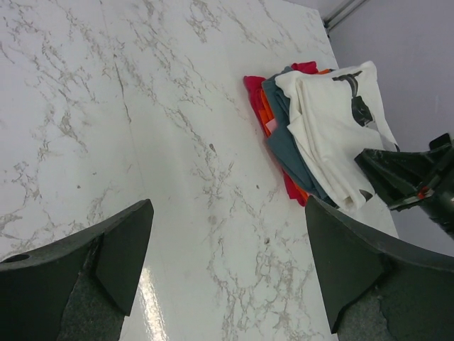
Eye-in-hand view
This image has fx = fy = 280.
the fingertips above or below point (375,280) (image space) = Above.
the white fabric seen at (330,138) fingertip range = 30.9 cm.
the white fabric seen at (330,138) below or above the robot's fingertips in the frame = Above.
